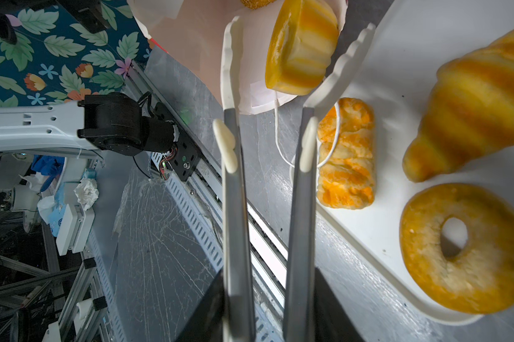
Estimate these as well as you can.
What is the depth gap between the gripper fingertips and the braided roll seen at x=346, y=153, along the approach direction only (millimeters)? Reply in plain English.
Something like 130 millimeters.
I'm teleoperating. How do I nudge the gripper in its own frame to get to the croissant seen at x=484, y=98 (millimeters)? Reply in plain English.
Should be 166 millimeters right, 56 millimeters up and 97 millimeters forward.
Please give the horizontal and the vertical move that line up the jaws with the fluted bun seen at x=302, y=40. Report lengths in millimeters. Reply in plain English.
The offset is 32 millimeters right and 92 millimeters up.
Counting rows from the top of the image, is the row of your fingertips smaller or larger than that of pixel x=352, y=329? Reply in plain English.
The row number is smaller for the fingertips.
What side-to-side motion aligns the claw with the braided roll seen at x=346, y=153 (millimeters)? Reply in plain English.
83 millimeters right, roughly.
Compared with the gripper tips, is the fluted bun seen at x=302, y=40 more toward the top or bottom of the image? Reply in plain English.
The fluted bun seen at x=302, y=40 is closer to the top edge than the gripper tips.
